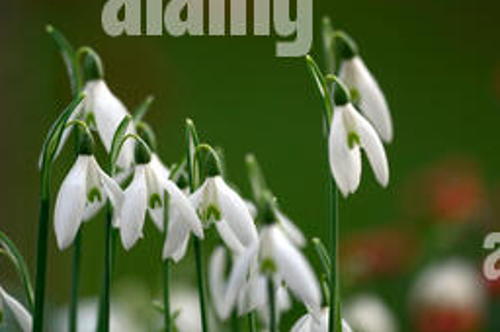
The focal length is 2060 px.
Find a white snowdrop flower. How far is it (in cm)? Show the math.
Location: (102, 110)
Edge pixels: (84, 53), (122, 170)
Span in the image = √((122 - 84)² + (170 - 53)²) = 123 px
Actual span ≈ 3.0 cm
Distance from the camera = focal length × actual span / span in the image = 2060 × 3.0 / 123 = 50.2 cm
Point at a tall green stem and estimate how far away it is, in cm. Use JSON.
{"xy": [202, 293], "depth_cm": 50.0}
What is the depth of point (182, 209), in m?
0.479
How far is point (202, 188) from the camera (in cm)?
49.0
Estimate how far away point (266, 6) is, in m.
0.575
